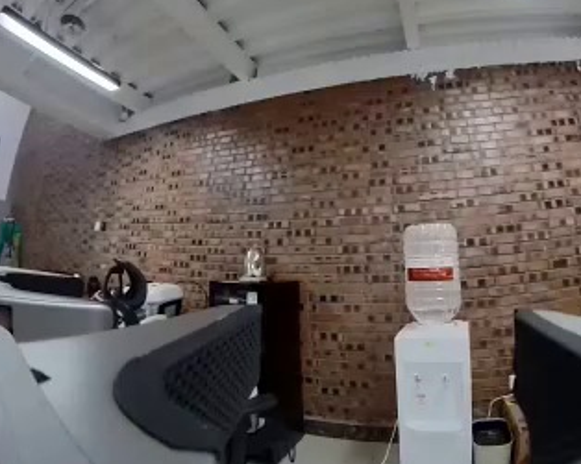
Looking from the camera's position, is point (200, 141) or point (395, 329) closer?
point (395, 329)

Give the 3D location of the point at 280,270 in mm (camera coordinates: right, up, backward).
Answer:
(-71, -262, -1979)

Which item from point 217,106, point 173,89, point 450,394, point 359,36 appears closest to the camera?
point 450,394

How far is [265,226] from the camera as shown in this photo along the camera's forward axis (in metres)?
2.066

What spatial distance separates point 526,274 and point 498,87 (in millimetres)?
1255

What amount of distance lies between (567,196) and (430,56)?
1386 mm

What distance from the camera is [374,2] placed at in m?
1.478

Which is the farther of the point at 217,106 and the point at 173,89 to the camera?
the point at 173,89

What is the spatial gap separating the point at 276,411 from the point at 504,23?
3.092 meters

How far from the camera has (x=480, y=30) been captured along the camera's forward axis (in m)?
1.431

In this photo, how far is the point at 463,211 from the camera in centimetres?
142.2

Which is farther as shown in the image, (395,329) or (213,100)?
(213,100)

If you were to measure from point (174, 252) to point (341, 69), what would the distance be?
6.661 feet

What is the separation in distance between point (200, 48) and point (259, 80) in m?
0.633

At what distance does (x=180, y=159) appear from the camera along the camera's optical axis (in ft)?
8.512

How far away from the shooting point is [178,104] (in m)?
2.741

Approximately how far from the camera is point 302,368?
6.079ft

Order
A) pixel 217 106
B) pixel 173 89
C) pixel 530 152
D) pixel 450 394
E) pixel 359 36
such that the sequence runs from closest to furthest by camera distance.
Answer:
pixel 450 394, pixel 530 152, pixel 359 36, pixel 217 106, pixel 173 89

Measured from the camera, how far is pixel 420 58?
1597mm

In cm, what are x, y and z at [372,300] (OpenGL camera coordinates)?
(47.5, -42.8, -166.2)

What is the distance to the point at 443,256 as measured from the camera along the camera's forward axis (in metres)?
1.042

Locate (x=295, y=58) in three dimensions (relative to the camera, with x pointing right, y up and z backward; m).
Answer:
(-0.041, 1.499, -2.191)

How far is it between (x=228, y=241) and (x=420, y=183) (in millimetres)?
1454
